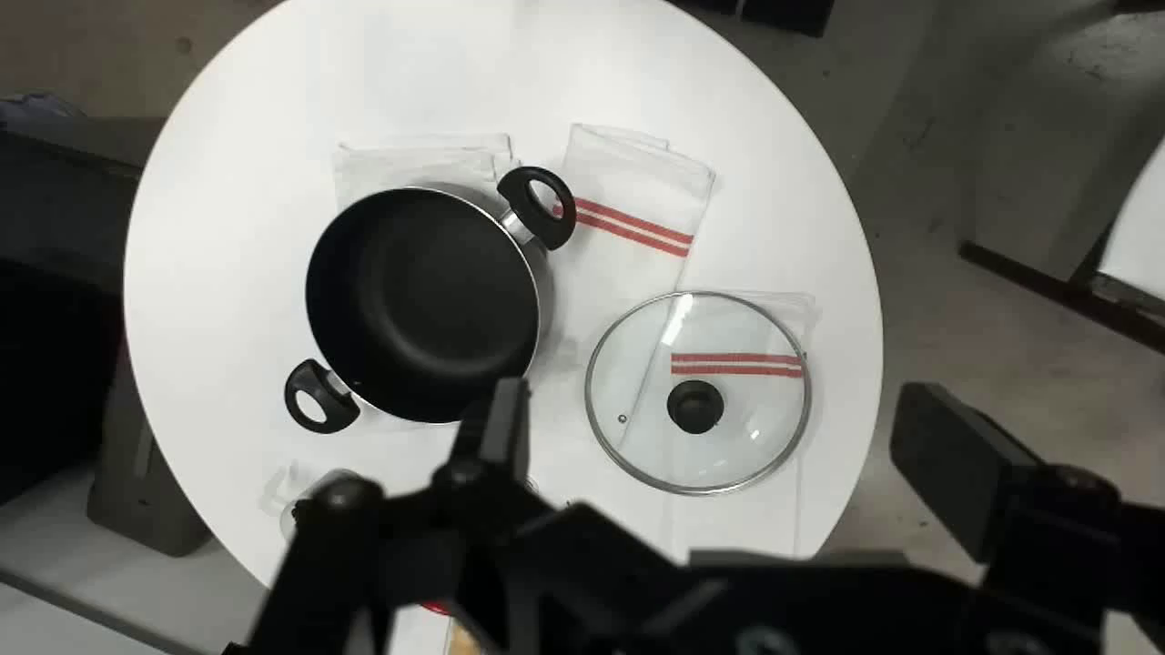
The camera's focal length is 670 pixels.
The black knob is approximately 6 centimetres in width.
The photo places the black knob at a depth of 70 centimetres.
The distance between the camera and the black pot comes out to 76 centimetres.
